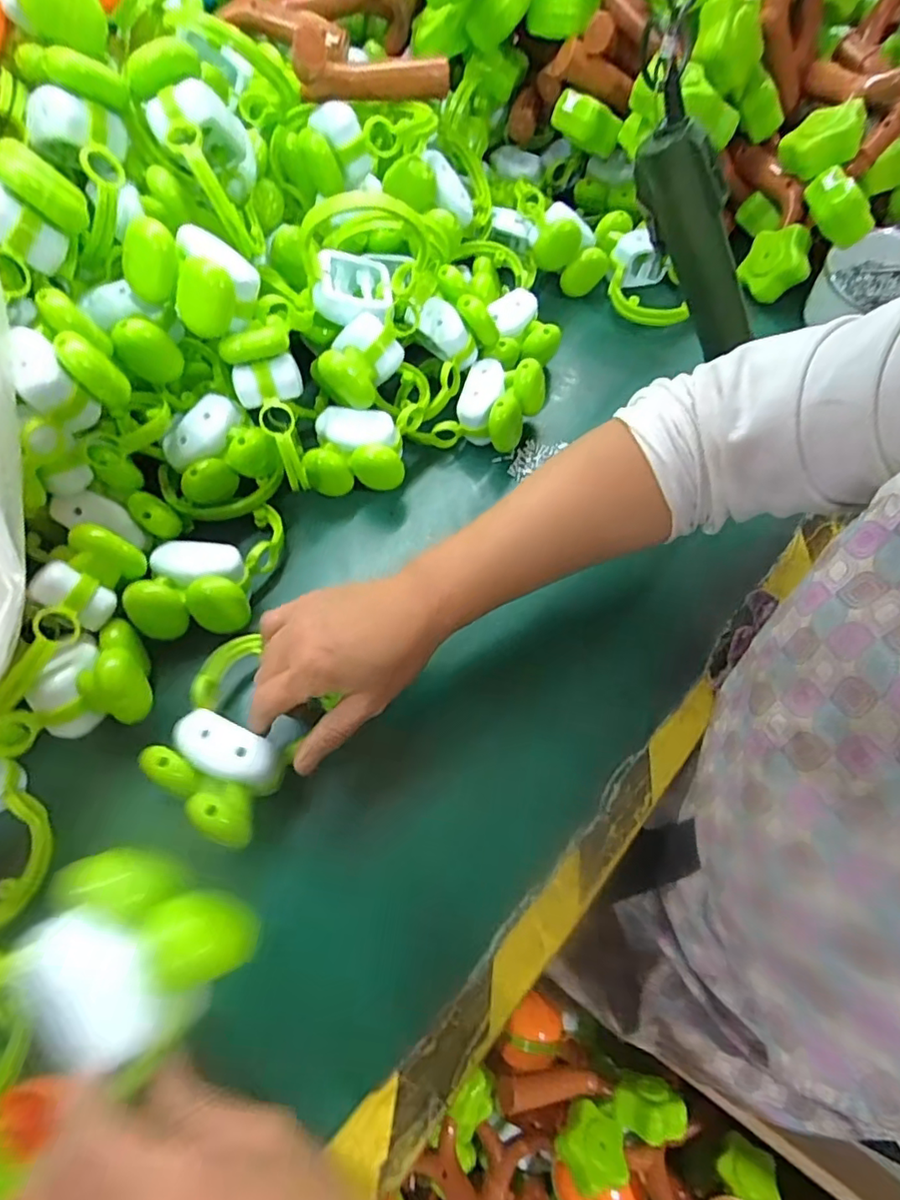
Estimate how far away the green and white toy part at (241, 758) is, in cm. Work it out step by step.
Opposite edges: (260, 636), (157, 785)
True size: about 11.8 cm
Size in the image = sqrt((260 - 157)^2 + (785 - 636)^2) = 181 px
Focal length: about 580 px
Depth = focal length * true size / size in the image = 580 * 11.8 / 181 = 37.8 cm
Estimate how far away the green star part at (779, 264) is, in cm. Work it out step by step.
Opposite edges: (771, 230), (771, 304)
True size: about 7.5 cm
Size in the image = 304 - 230 = 74 px
Depth = focal length * true size / size in the image = 580 * 7.5 / 74 = 58.8 cm
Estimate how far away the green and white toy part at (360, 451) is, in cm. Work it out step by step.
Opposite edges: (302, 461), (403, 461)
True size: about 8.8 cm
Size in the image = 403 - 302 = 101 px
Depth = focal length * true size / size in the image = 580 * 8.8 / 101 = 50.5 cm
